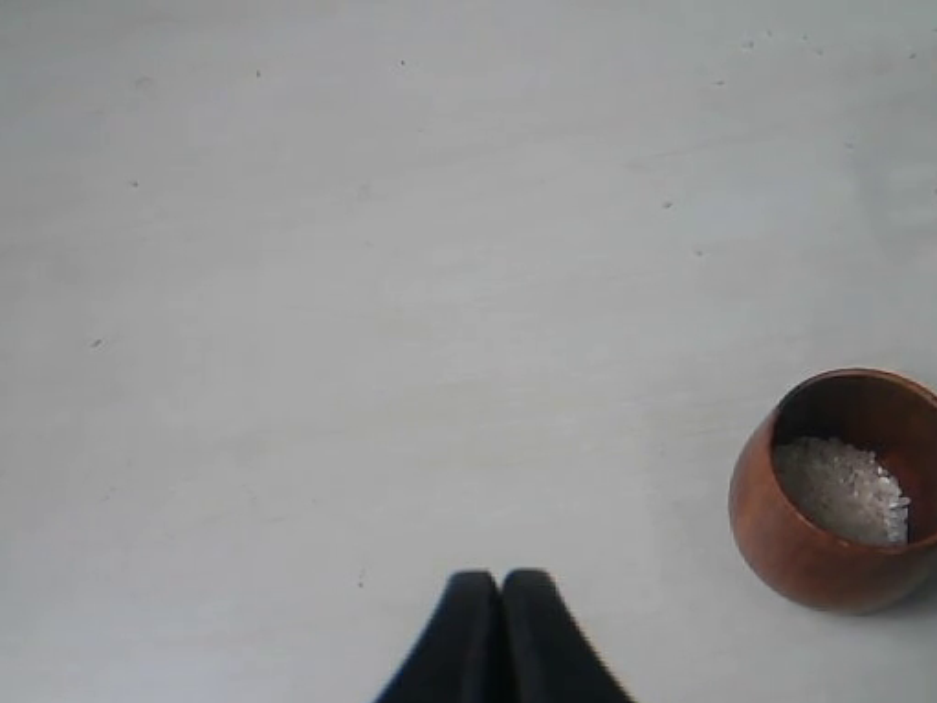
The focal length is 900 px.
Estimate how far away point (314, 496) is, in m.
0.394
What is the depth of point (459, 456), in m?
0.397
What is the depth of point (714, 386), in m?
0.402
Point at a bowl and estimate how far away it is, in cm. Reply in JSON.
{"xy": [881, 412], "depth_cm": 32.9}
